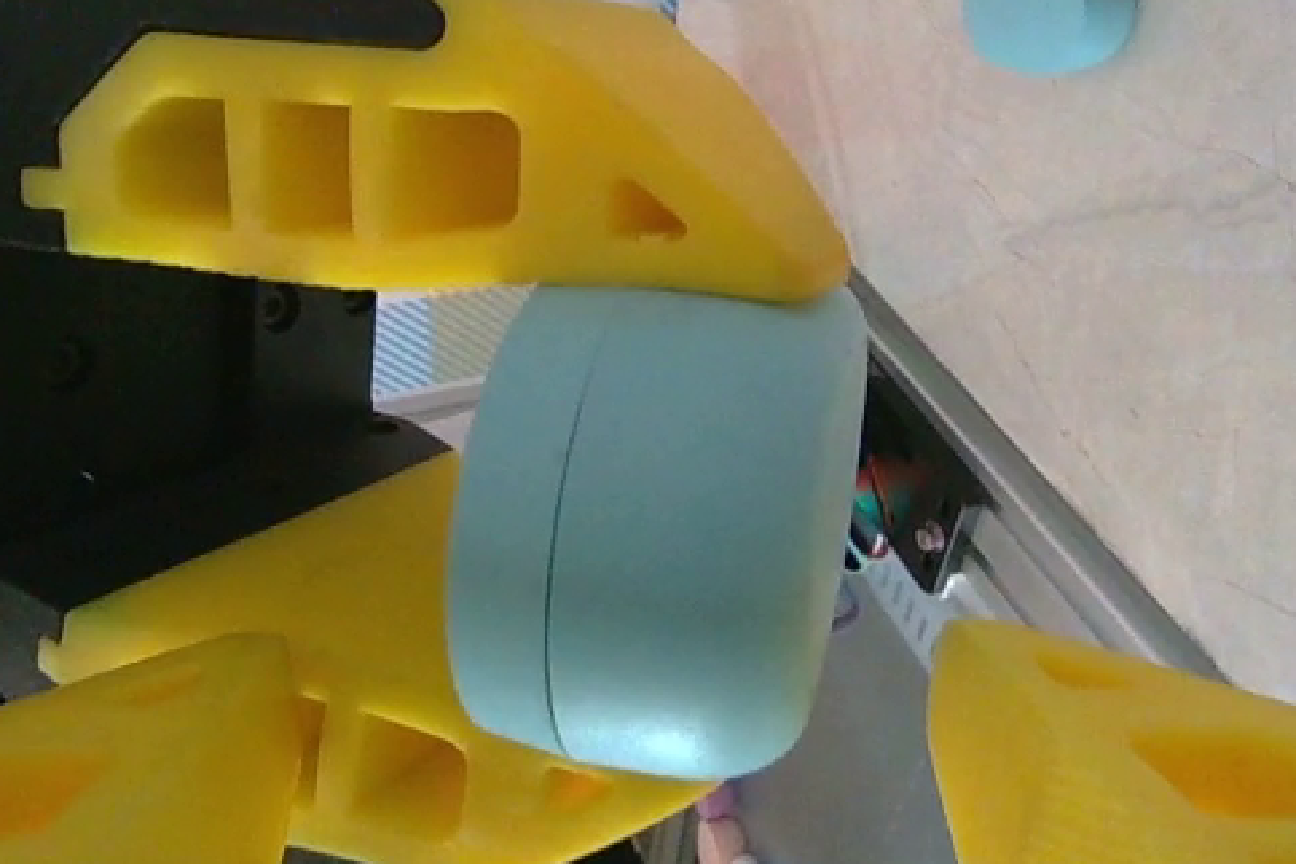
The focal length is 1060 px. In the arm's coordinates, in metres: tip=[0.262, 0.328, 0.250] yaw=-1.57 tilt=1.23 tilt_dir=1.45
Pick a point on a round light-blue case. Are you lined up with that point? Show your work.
Round light-blue case: pixel (664, 532)
Going straight down, the gripper lands at: (613, 677)
Error right in the picture ≈ 0.015 m
Error up in the picture ≈ 0.024 m
Picture right, in the arm's axes = (cos(yaw), sin(yaw)) = (cos(-1.57), sin(-1.57)) = (0.001, -1.000)
Picture up, in the arm's axes = (-sin(yaw), cos(yaw)) = (1.000, 0.001)
Move = error right × picture right + error up × picture up = 0.015 × (0.001, -1.000) + 0.024 × (1.000, 0.001) = (0.024, -0.015) m
New position = tip + move = (0.262, 0.328) + (0.024, -0.015) = (0.286, 0.313) m
Length of the move = √(0.024² + (-0.015)²) = 0.028 m
Lined up (within 0.02 m)? 0.028 ≥ 0.02, so no
